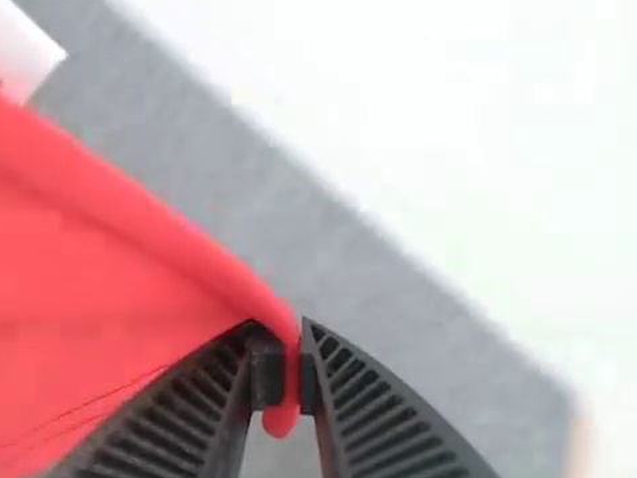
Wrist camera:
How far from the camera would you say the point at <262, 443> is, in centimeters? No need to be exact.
42 cm

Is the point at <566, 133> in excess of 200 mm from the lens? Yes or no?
yes

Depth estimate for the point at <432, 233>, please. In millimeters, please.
546 mm

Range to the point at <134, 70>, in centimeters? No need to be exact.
47 cm

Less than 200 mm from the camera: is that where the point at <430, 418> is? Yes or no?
yes

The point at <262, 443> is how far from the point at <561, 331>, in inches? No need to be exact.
13 in

